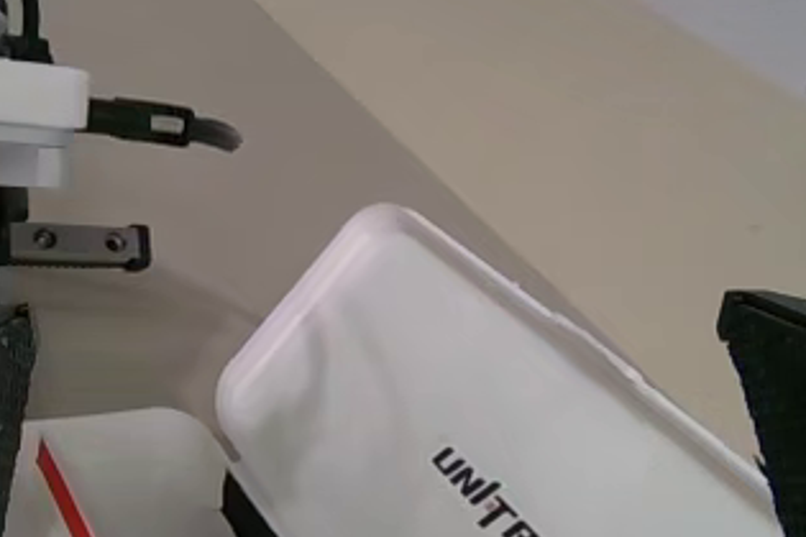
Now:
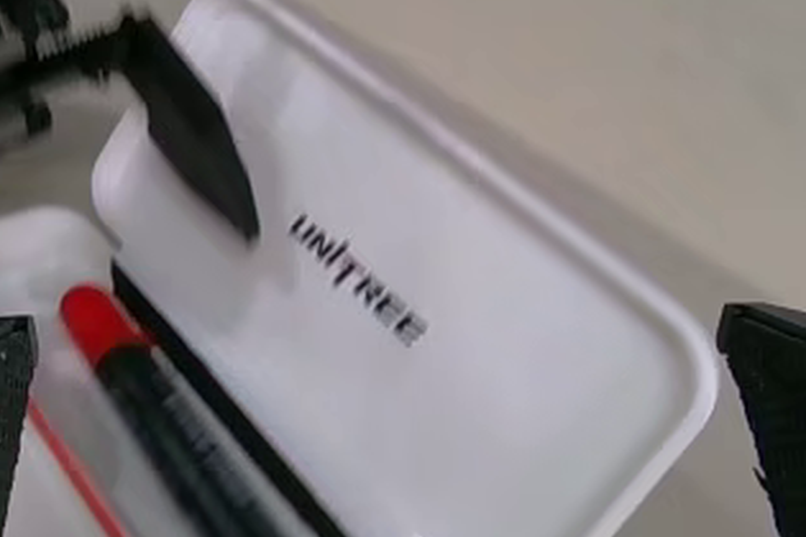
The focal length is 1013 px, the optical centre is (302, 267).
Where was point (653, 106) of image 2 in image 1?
out of view
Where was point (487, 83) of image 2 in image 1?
[651, 344]
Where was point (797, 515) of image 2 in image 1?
on the gripper
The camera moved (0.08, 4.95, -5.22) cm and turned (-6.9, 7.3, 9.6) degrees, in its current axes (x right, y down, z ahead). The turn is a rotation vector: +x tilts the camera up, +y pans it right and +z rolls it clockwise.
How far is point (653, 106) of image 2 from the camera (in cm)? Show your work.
Same point in image 1: out of view, so can't triangulate
Estimated depth ~ 48.6 cm
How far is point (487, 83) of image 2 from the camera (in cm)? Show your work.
Same point in image 1: (651, 344)
Lens distortion: small
Without the rotation = (651, 344) rotated by (6.9, -7.3, -9.6) degrees = (510, 175)
Shift in y = 175 - 83 = 92 px
Pixels from centre = 175 - 267 = -92 px
Depth = (focal length * move down - pixels from centre * move ahead) / shift = (1013 * 4.95 - (-92) * (-5.22)) / 92 = (5014.35 - 480.24) / 92 = 4534.11 / 92 = 49.3 cm
